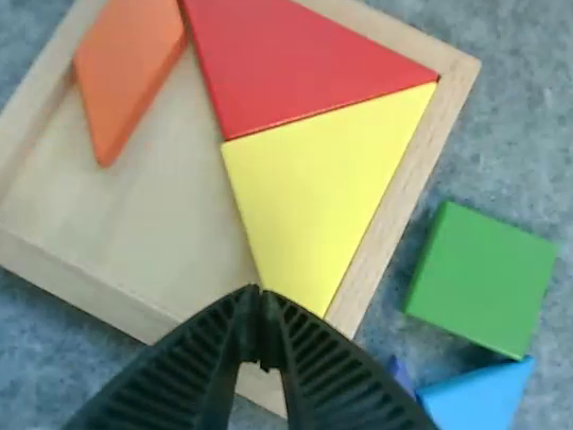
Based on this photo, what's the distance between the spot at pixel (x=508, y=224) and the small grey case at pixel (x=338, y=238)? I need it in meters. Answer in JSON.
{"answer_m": null}
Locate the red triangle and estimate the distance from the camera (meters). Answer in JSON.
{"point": [280, 51], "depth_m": 0.146}
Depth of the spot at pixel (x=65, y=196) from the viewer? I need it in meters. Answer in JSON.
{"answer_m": 0.145}
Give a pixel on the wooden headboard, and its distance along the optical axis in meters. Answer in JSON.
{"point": null, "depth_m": null}
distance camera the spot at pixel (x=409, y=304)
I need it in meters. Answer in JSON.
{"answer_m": 0.136}
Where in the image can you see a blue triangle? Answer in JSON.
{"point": [471, 407]}
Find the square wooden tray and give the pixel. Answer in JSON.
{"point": [448, 115]}
